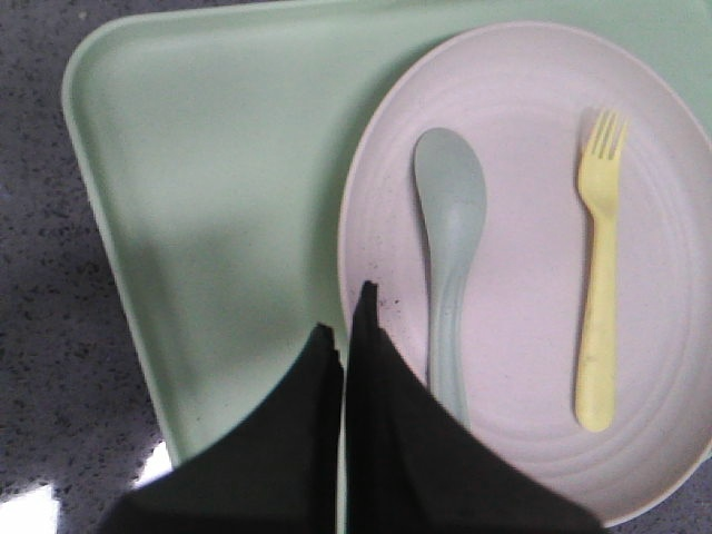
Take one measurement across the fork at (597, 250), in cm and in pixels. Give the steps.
Real span ≈ 16.0 cm
Edge pixels: (590, 429), (604, 110)
Apparent span = √((604 - 590)² + (429 - 110)²) = 319 px
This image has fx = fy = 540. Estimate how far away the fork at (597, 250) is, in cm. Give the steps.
Distance from the camera = focal length · real span / apparent span = 540 · 16.0 / 319 = 27.1 cm
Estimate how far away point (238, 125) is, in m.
0.224
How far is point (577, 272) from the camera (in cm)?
27.7
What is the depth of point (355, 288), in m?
0.210
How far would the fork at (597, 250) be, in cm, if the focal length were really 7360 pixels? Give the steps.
Distance from the camera = focal length · real span / apparent span = 7360 · 16.0 / 319 = 369.2 cm
